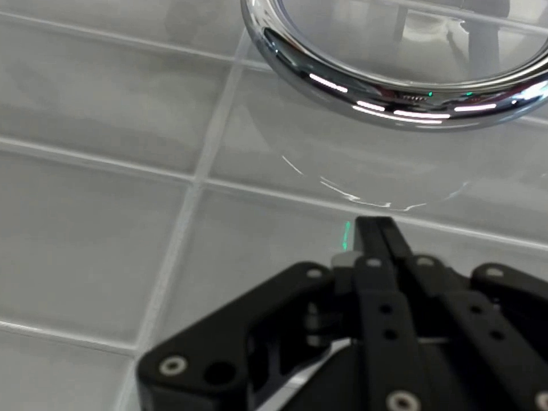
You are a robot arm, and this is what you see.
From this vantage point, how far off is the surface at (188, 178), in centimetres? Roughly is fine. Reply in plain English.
That's 28 cm.

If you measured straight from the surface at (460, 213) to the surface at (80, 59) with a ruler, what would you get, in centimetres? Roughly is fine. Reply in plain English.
My estimate is 29 cm.

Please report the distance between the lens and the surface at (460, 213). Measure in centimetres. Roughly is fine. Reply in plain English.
About 27 cm.

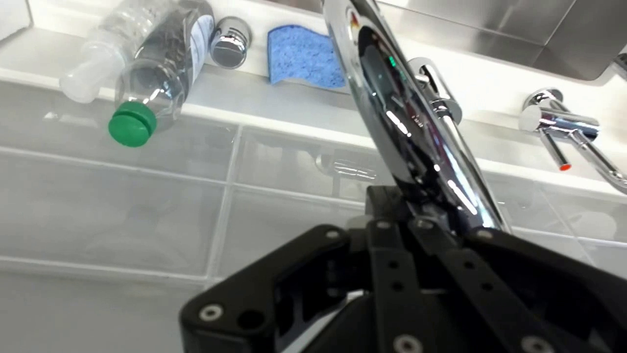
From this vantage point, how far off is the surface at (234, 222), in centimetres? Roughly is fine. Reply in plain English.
That's 32 cm.

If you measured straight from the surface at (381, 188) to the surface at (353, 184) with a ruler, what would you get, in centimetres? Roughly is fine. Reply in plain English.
My estimate is 24 cm.

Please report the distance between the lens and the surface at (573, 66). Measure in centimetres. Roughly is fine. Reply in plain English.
About 57 cm.

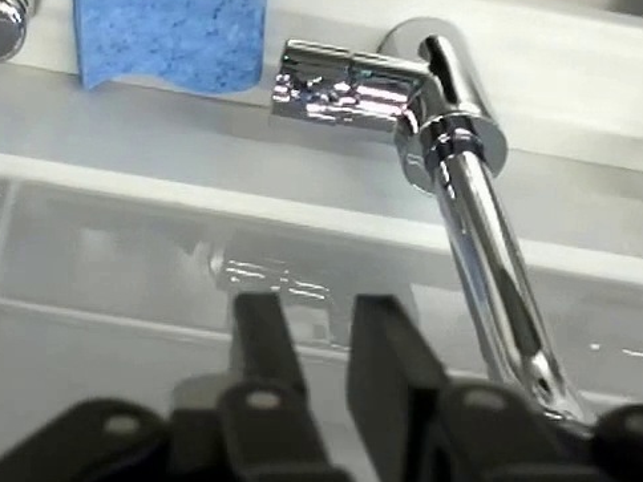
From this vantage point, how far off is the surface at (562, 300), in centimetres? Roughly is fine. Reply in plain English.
That's 56 cm.

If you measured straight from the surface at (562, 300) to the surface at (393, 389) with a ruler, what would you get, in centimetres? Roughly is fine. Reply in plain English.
My estimate is 42 cm.

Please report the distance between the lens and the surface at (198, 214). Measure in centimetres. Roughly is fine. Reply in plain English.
About 53 cm.

